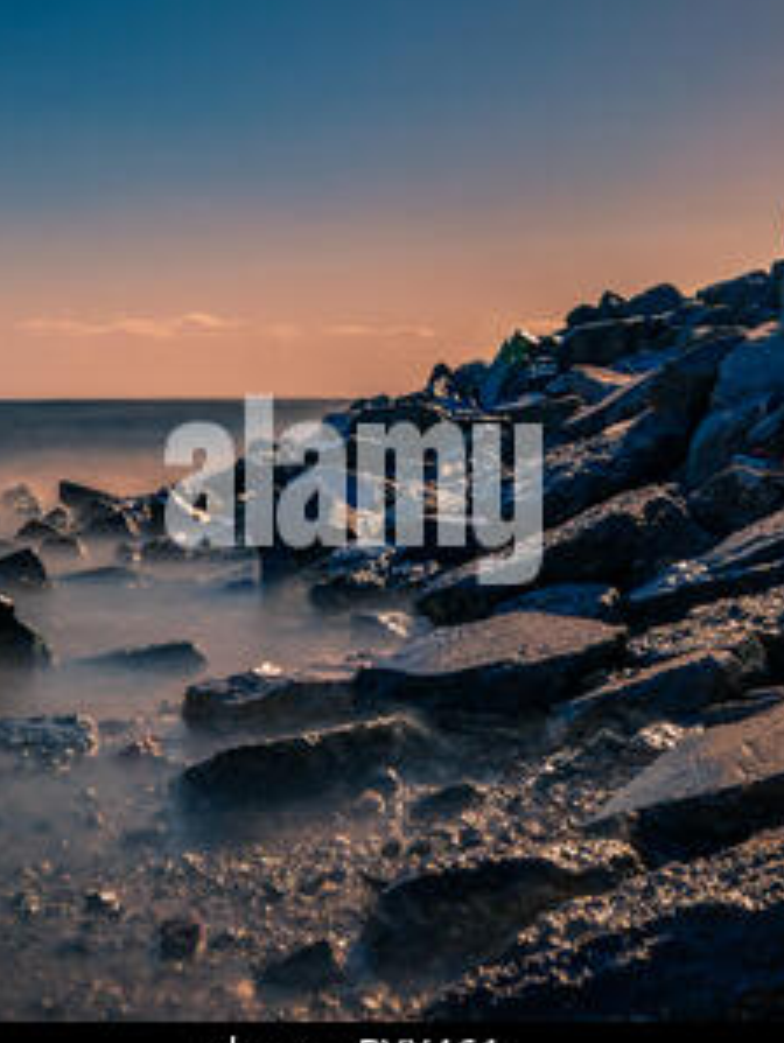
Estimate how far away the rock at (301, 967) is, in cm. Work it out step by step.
Opposite edges: (258, 981), (345, 956)
Physical size ≈ 33.7 cm
Size in the image = √((345 − 258)² + (981 − 956)²) = 91 px
Focal length ≈ 920 px
Depth = focal length × physical size / size in the image = 920 × 33.7 / 91 = 340.7 cm
